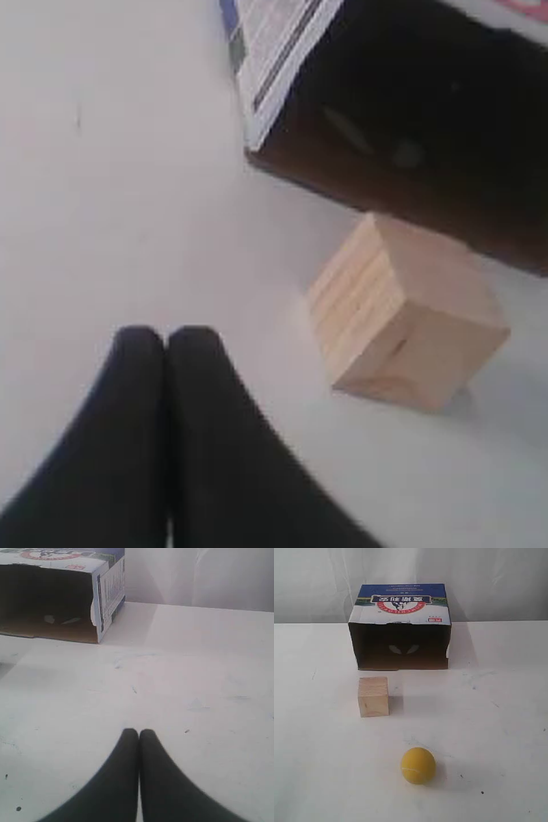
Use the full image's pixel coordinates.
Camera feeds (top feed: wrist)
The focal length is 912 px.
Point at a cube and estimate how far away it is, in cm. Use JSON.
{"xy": [407, 313], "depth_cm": 38.7}
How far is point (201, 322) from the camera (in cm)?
40.2
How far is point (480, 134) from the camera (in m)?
0.526
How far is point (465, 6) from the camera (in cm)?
47.6
